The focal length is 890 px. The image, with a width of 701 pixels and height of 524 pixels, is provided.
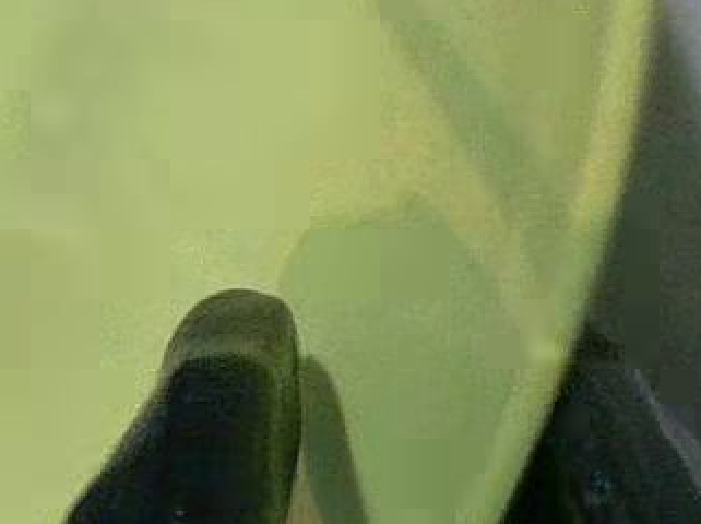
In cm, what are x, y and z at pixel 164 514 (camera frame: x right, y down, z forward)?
(-1.3, 1.8, 6.4)

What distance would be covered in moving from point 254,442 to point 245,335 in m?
0.01

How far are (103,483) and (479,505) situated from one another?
0.099 feet

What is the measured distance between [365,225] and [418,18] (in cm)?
2.7

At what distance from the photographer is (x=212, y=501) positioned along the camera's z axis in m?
0.06

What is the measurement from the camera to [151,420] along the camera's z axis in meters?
0.07

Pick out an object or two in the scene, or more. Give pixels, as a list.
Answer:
- plate [226,68]

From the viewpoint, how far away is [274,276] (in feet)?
0.41

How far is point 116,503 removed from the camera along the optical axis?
0.07m

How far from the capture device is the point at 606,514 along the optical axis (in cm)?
6.4

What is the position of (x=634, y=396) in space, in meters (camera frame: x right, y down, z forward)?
(0.022, 0.011, 0.071)

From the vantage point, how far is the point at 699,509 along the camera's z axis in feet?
0.21

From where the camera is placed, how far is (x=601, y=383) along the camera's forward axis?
0.07 meters

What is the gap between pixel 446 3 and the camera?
0.11 metres
